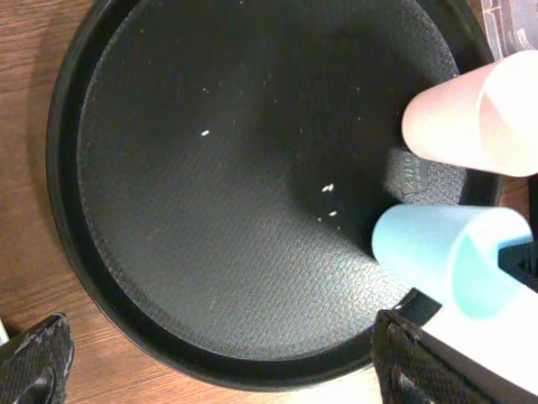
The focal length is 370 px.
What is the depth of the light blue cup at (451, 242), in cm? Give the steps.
Physical size ≈ 6.6 cm
Edges: (449, 305), (453, 207)
Apparent size = √((453 − 449)² + (305 − 207)²) = 98 px
Depth = focal length × physical size ÷ apparent size = 370 × 6.6 ÷ 98 = 24.9 cm
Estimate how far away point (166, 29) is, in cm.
26.0
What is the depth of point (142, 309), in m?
0.282
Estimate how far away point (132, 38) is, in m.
0.256
